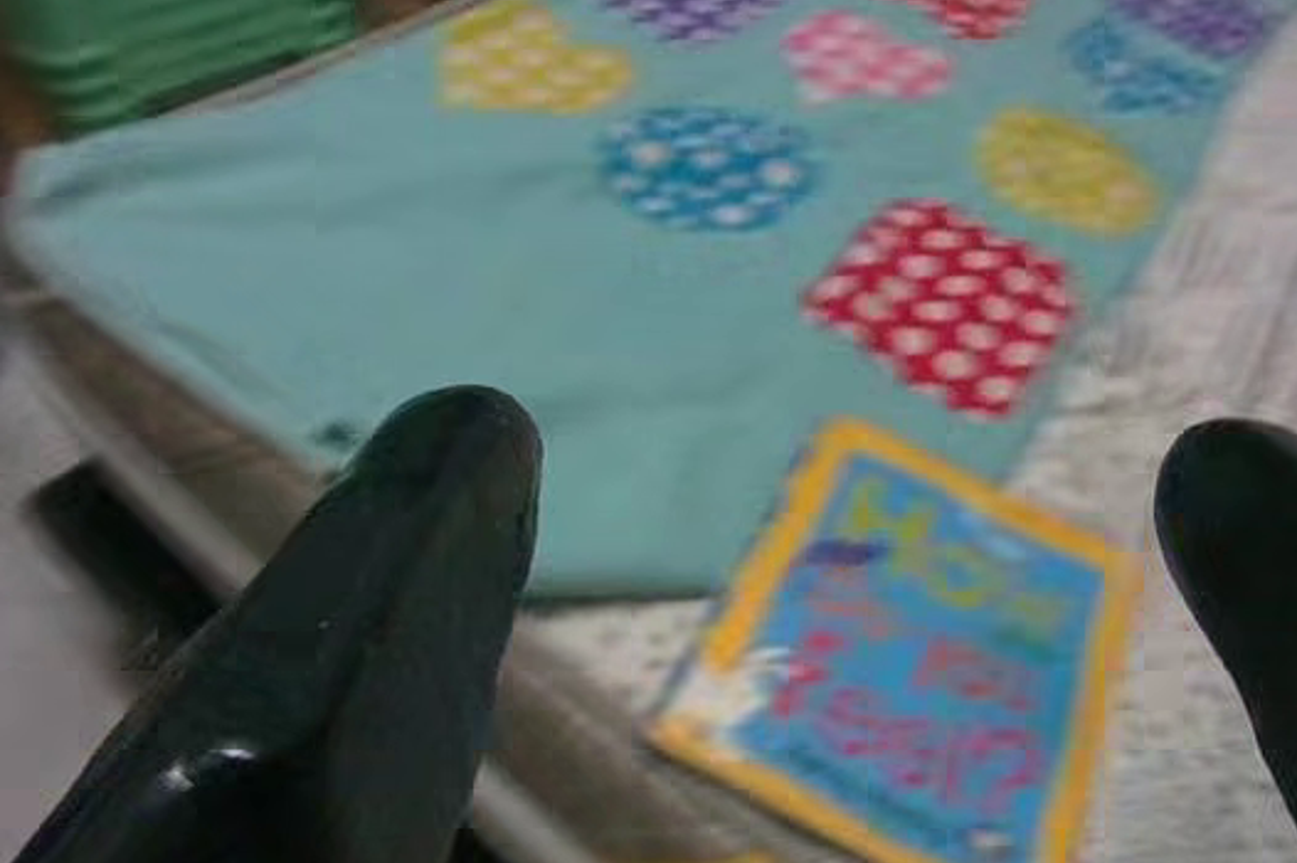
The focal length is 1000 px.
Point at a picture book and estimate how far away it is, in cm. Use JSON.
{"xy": [920, 666], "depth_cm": 42.8}
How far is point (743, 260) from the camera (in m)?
0.582
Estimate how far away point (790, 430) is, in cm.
50.2
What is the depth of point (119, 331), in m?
0.500
